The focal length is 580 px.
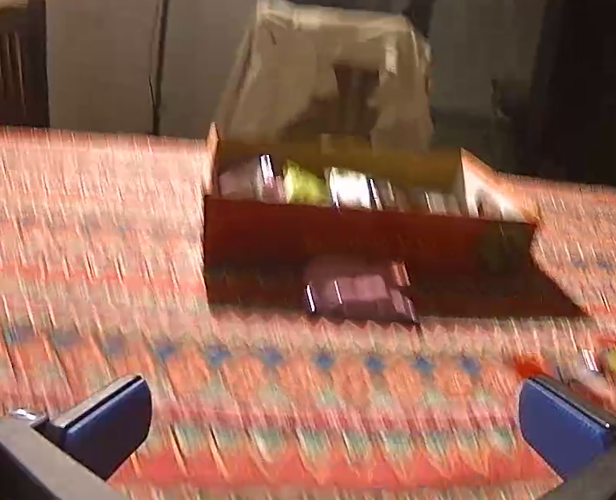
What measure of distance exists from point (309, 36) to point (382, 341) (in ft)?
3.884

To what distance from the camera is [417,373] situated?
15.74 inches

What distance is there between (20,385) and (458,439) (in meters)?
0.273

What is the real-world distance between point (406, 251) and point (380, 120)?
1037 mm

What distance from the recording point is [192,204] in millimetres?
657

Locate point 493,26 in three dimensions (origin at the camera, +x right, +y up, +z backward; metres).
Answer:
(0.757, 0.921, -2.183)

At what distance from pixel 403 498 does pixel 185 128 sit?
1.876m

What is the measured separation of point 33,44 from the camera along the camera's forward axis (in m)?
1.167

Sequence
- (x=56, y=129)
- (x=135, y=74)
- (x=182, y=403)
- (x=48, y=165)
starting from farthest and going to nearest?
(x=135, y=74) > (x=56, y=129) > (x=48, y=165) > (x=182, y=403)

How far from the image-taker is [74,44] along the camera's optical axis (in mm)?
1515

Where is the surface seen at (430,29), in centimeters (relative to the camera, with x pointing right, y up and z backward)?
(48.5, 88.2, -217.4)

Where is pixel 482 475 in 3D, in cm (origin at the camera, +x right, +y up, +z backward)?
(9.8, -13.0, -30.6)

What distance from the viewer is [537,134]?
93.60 inches

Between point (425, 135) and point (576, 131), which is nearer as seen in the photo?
point (425, 135)

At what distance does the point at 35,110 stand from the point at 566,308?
118.5cm

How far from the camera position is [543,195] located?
888 millimetres

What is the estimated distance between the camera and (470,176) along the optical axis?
718 millimetres

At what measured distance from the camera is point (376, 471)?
0.305 metres

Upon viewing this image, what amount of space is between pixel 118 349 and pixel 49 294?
0.097 meters

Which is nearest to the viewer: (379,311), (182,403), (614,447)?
(614,447)

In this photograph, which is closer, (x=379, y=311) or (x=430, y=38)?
(x=379, y=311)

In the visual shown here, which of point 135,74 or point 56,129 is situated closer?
point 56,129

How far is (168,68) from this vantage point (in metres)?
1.907
